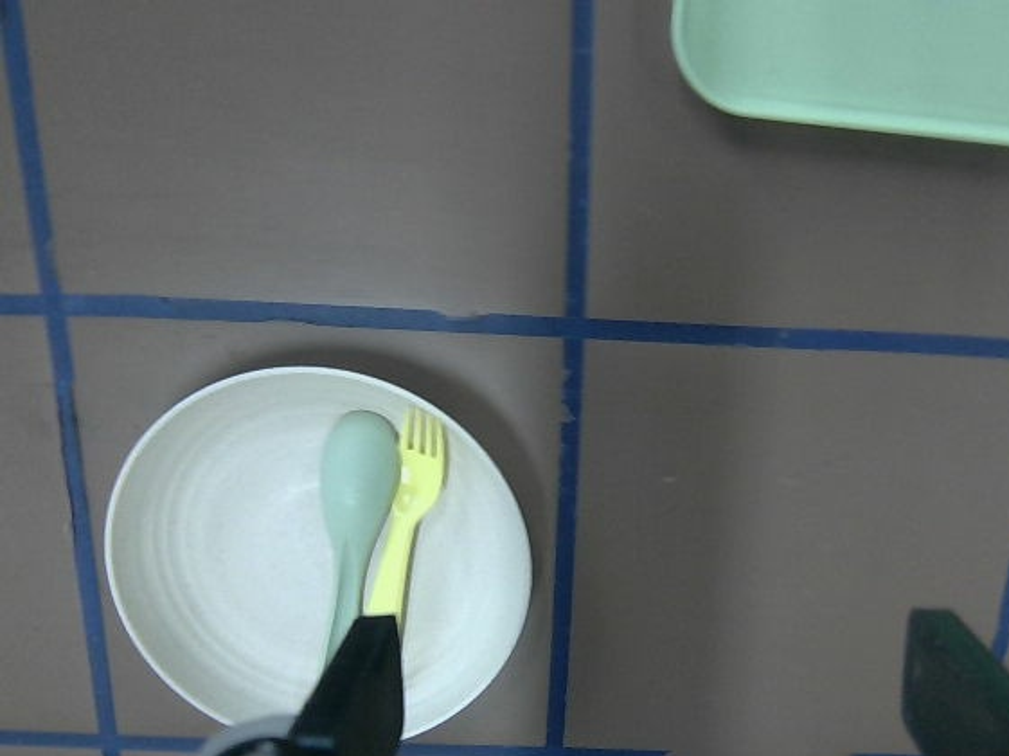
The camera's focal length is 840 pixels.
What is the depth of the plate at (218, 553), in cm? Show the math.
True size ≈ 19.8 cm
Edge pixels: (104, 531), (529, 565)
Size in the image = √((529 − 104)² + (565 − 531)²) = 426 px
Depth = focal length × true size ÷ size in the image = 840 × 19.8 ÷ 426 = 39.0 cm
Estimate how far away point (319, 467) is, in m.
0.41
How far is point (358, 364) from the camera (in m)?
0.40
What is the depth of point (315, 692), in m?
0.12
